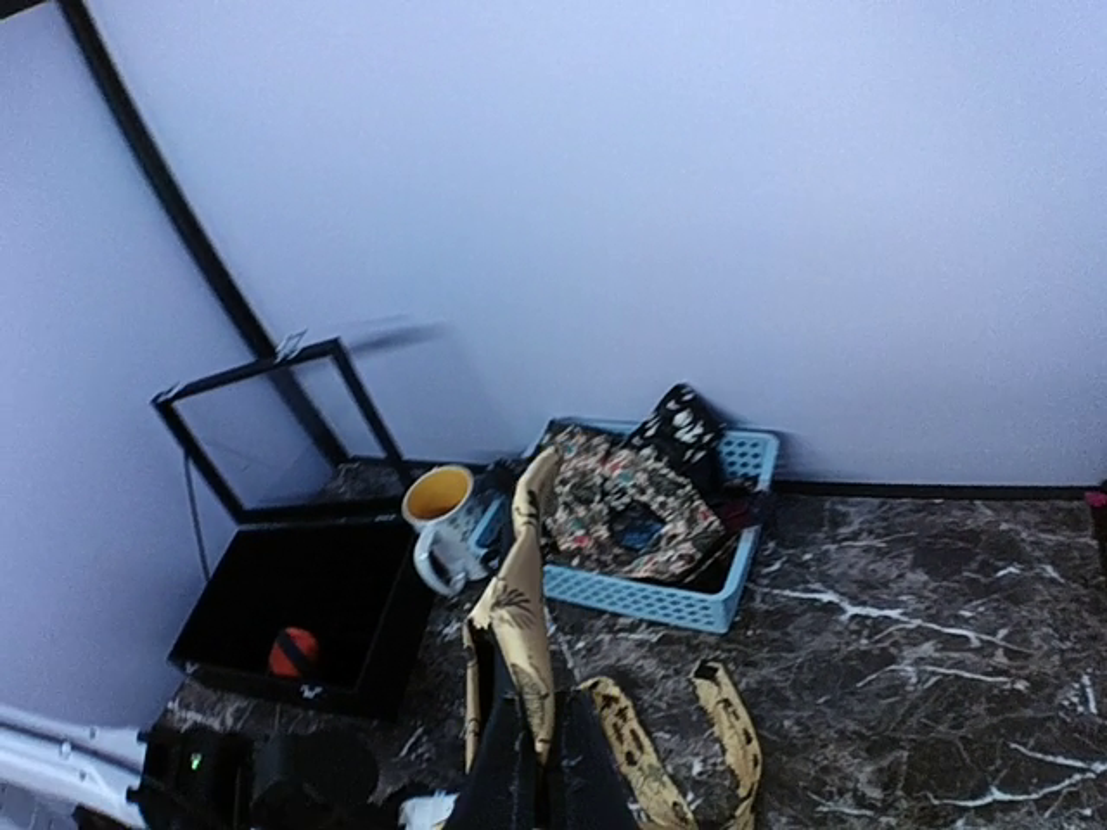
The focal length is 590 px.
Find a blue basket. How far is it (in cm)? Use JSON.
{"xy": [748, 453], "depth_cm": 61.9}
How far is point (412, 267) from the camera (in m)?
0.671
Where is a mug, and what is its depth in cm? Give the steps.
Pixel: (443, 528)
Edge pixels: (433, 469), (454, 594)
Size in pixels = sqrt((454 - 433)**2 + (594 - 469)**2) = 127 px
Real size ~ 14.9 cm
Distance = focal length * real size / size in pixels = 590 * 14.9 / 127 = 69.2 cm
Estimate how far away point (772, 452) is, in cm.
57.6
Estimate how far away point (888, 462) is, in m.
0.580
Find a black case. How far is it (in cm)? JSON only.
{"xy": [317, 561], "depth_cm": 75.6}
